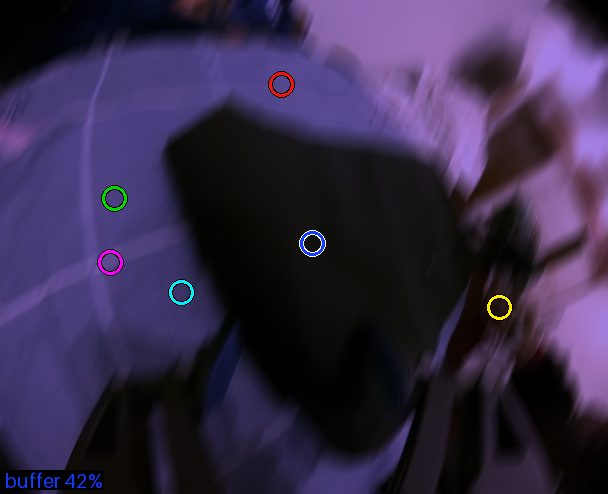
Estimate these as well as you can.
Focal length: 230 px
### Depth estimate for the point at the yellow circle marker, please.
About 25.4 centimetres

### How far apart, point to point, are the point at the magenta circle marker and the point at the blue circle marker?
About 11.3 centimetres

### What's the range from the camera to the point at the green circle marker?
About 9.9 centimetres

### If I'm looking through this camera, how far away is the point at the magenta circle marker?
About 8.9 centimetres

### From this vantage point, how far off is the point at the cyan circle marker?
About 10.8 centimetres

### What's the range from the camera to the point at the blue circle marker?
About 13.2 centimetres

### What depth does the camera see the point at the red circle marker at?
About 23.9 centimetres

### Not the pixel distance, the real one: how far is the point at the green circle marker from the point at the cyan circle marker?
About 7.0 centimetres

